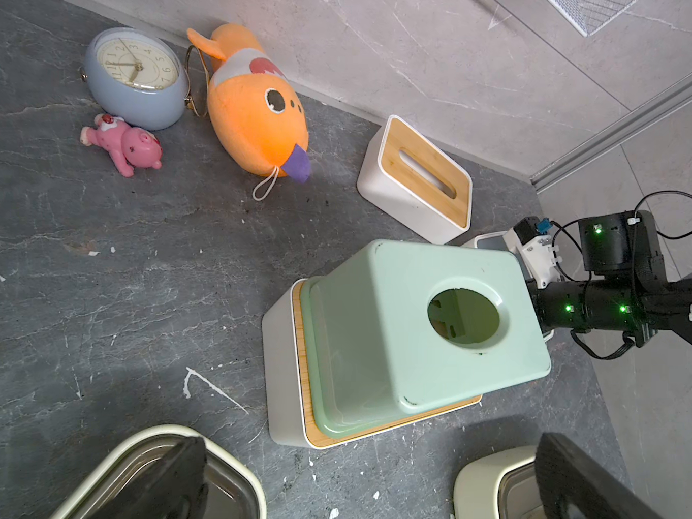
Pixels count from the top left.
Query: Q: how far are the fingertips from the orange fish near (x=254, y=102)? Measure in centimeters. Leave out the unit.
Result: 33.9
Query: Would the hand remain short of the mint green box near (x=407, y=293) following a 7 centimeters forward move along its axis? True or false?
Result: True.
Query: how much distance between gripper fingers and the pink toy near (x=132, y=147)
Measure in centimeters. Leave out the unit.
Result: 36.2
Query: Q: lateral offset of the mint green box near (x=407, y=293) from the end effector's fingertips. Measure in centimeters. Leave out the unit. Use signs: + is right.
Result: +2.2
